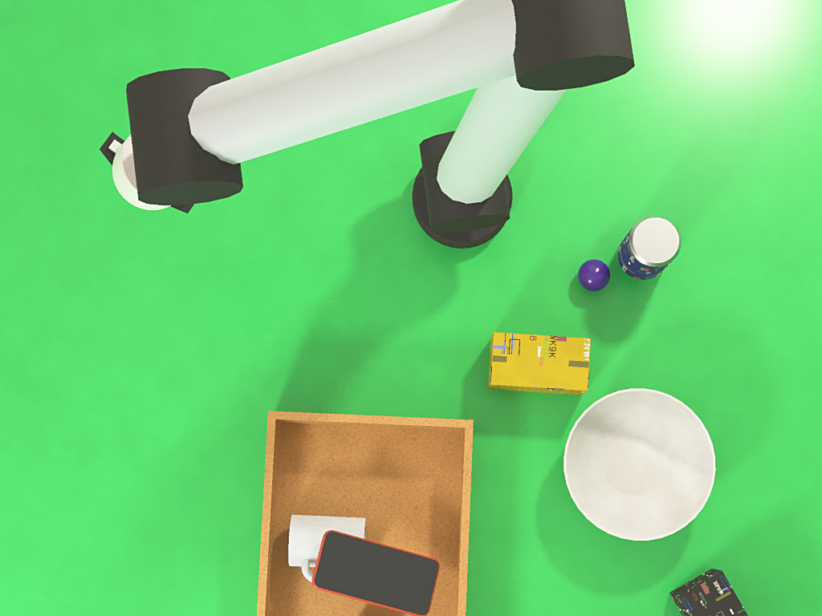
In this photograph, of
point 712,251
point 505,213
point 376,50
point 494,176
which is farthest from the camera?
point 712,251

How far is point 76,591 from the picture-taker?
2080 millimetres

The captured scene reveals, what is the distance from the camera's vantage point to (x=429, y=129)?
7.074 feet

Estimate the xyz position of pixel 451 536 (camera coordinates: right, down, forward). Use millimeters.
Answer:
(53, 297, 2085)

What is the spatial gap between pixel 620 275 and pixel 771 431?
0.929ft

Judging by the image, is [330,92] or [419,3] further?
[419,3]

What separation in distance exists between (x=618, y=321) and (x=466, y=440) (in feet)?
0.886

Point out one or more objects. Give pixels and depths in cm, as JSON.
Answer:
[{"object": "phone", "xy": [376, 573], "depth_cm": 200.8}, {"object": "ball", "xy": [594, 275], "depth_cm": 208.7}]

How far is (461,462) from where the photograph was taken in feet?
6.879

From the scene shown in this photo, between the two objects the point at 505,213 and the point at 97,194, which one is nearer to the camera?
the point at 505,213

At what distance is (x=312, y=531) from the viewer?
2025mm

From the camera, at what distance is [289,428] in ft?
6.900

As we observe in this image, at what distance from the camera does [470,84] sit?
1.396 meters

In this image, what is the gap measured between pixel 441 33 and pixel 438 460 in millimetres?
843

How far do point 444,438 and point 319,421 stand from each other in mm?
173

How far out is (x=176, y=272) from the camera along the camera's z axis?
6.997 feet

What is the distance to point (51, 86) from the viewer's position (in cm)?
216.5

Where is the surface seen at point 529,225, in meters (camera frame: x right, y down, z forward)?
(0.158, -0.110, 2.139)
